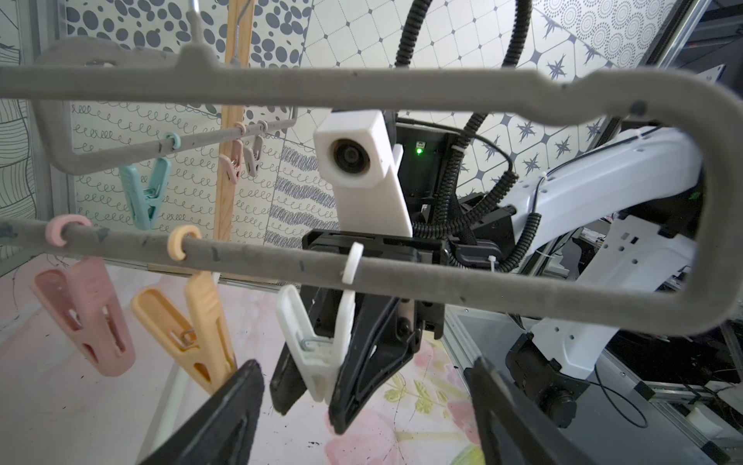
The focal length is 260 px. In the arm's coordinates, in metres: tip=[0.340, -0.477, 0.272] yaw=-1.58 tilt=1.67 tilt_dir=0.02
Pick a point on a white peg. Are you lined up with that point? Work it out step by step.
White peg: pixel (313, 362)
Where the gripper would land if lowered vertically: (354, 407)
Error right in the picture: about -0.019 m
Error up in the picture: about 0.013 m
Picture right, in the arm's axes = (cos(yaw), sin(yaw)) = (cos(-1.58), sin(-1.58)) = (-0.009, -1.000)
Picture up, in the arm's axes = (-sin(yaw), cos(yaw)) = (1.000, -0.009)
Move = error right * picture right + error up * picture up = -0.019 * (-0.009, -1.000) + 0.013 * (1.000, -0.009) = (0.013, 0.019) m
Target = tip + move = (0.340, -0.477) + (0.013, 0.019) = (0.353, -0.458) m
Length of the move = sqrt(0.013^2 + 0.019^2) = 0.023 m
Lined up (within 0.02 m)? 0.023 >= 0.02, so no
